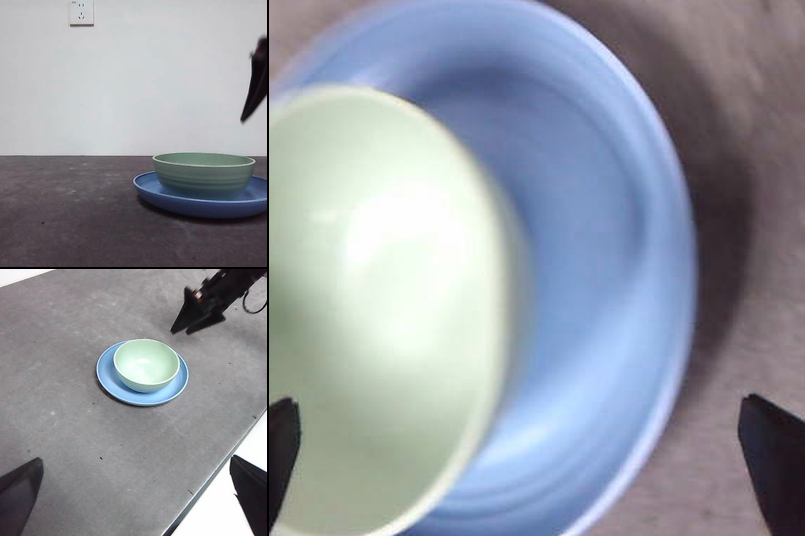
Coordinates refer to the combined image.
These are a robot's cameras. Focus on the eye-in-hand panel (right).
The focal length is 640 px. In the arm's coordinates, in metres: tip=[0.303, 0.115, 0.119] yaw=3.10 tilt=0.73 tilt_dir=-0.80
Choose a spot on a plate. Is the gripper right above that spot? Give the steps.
Plate: at (607, 280)
Going straight down, the gripper lands at: (656, 391)
Gap right in the image ≈ -0.021 m
Gap up in the image ≈ 0.033 m
Image right, in the arm's axes = (cos(yaw), sin(yaw)) = (cos(3.10), sin(3.10)) = (-0.999, 0.042)
Image up, in the arm's axes = (-sin(yaw), cos(yaw)) = (-0.042, -0.999)
Move = gap right × image right + gap up × image up = -0.021 × (-0.999, 0.042) + 0.033 × (-0.042, -0.999) = (0.020, -0.034) m
New position = tip + move = (0.303, 0.115) + (0.020, -0.034) = (0.323, 0.081) m
Distance to move = √(0.020² + (-0.034)²) = 0.039 m
Lined up (within 0.02 m)? 0.039 ≥ 0.02, so no
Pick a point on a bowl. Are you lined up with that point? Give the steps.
Bowl: at (336, 307)
Going straight down, the gripper lands at: (656, 391)
Gap right in the image ≈ -0.131 m
Gap up in the image ≈ 0.025 m
Image right, in the arm's axes = (cos(yaw), sin(yaw)) = (cos(3.10), sin(3.10)) = (-0.999, 0.042)
Image up, in the arm's axes = (-sin(yaw), cos(yaw)) = (-0.042, -0.999)
Move = gap right × image right + gap up × image up = -0.131 × (-0.999, 0.042) + 0.025 × (-0.042, -0.999) = (0.130, -0.030) m
New position = tip + move = (0.303, 0.115) + (0.130, -0.030) = (0.433, 0.085) m
Distance to move = √(0.130² + (-0.030)²) = 0.133 m
Lined up (within 0.02 m)? 0.133 ≥ 0.02, so no
